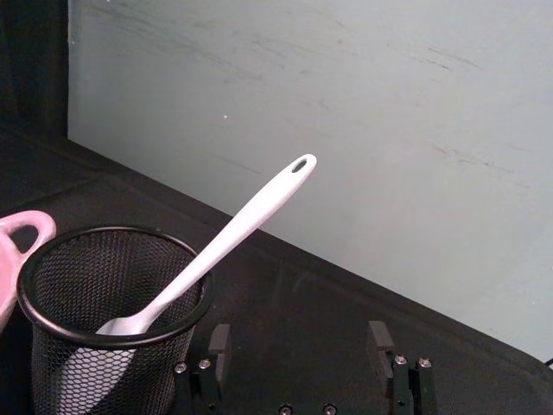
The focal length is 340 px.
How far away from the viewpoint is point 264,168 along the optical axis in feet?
2.443

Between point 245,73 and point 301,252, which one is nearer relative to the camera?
point 301,252

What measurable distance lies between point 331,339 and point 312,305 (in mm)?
42

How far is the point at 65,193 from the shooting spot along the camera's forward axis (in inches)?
15.07

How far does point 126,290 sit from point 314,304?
0.648 feet

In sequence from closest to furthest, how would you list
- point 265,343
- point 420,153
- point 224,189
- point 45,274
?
1. point 45,274
2. point 265,343
3. point 420,153
4. point 224,189

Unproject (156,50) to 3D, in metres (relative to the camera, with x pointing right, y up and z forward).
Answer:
(-0.256, 0.338, 0.725)

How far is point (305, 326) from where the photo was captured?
321 mm

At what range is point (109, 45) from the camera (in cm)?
75.6

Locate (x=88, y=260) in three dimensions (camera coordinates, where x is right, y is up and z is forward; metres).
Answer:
(-0.107, -0.030, 0.194)

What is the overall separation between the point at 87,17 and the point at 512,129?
88.9 cm

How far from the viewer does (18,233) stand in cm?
31.6

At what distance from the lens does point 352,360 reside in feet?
0.991

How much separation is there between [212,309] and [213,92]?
1.765 feet

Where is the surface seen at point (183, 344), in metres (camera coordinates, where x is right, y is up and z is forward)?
(-0.047, -0.069, 0.171)

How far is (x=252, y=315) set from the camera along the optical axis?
313mm

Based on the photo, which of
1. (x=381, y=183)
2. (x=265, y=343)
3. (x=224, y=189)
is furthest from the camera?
(x=224, y=189)

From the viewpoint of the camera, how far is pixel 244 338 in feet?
0.946

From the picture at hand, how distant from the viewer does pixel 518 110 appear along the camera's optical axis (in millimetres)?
566

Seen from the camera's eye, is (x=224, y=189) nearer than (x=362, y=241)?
No

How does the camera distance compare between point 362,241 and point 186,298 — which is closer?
point 186,298

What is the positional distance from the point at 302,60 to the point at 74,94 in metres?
0.575

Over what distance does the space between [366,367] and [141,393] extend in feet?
0.675
